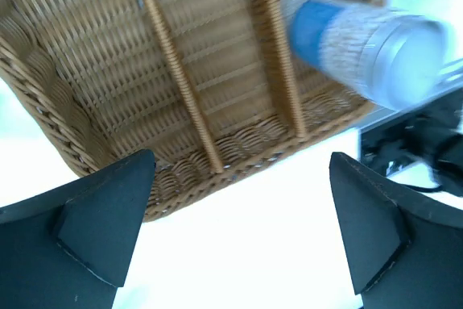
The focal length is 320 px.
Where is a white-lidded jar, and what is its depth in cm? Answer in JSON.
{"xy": [383, 52], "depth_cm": 17.8}
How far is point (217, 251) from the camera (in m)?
0.428
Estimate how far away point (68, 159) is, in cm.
23.4
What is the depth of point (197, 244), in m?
0.407
